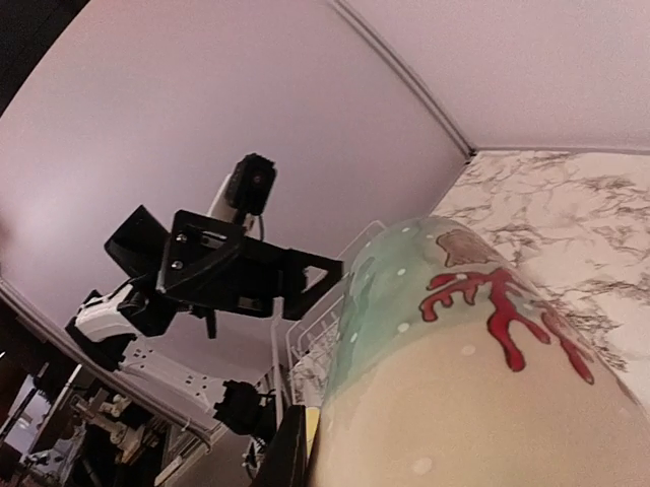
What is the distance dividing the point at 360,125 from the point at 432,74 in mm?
207

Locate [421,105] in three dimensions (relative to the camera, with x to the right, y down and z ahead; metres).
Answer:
(0.260, -0.335, 0.793)

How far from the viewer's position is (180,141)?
0.675 meters

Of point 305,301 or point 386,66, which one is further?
point 386,66

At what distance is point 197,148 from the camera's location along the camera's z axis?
0.689 m

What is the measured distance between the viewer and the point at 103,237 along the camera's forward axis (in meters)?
0.670

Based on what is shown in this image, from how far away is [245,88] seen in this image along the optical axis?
0.687 metres

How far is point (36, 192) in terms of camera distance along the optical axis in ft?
1.989

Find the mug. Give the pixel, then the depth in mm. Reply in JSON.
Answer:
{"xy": [477, 387], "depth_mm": 53}

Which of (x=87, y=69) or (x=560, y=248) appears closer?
(x=560, y=248)

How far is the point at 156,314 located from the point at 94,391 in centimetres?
74.9

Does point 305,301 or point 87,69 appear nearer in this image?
point 305,301

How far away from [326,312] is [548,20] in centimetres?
74.6

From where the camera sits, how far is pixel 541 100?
1.647 ft

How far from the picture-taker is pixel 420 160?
2.698 feet

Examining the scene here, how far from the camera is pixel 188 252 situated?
25.3cm

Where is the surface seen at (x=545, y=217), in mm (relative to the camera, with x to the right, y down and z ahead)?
(365, -37, 475)

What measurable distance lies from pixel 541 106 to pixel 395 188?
396 mm
